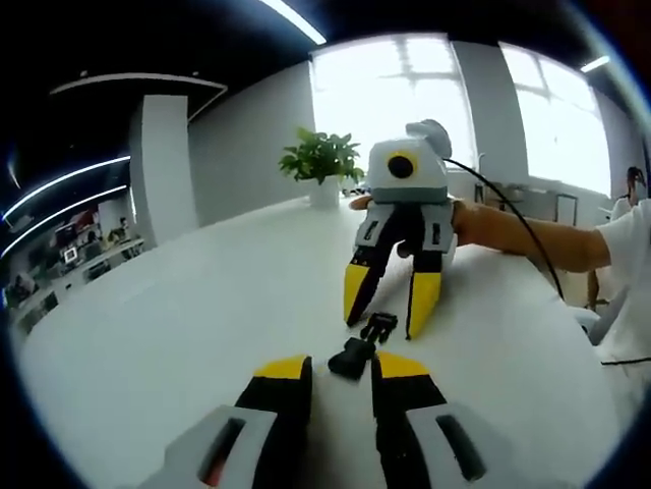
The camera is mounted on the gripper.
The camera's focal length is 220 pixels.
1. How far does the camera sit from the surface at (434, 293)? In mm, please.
137mm.
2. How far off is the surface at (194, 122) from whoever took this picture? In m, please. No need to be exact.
2.37m.
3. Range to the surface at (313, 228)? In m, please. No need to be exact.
0.50m.
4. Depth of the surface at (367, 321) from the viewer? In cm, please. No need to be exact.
16cm.
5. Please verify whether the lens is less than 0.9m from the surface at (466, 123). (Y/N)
N.
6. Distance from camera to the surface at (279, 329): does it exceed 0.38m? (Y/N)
N.
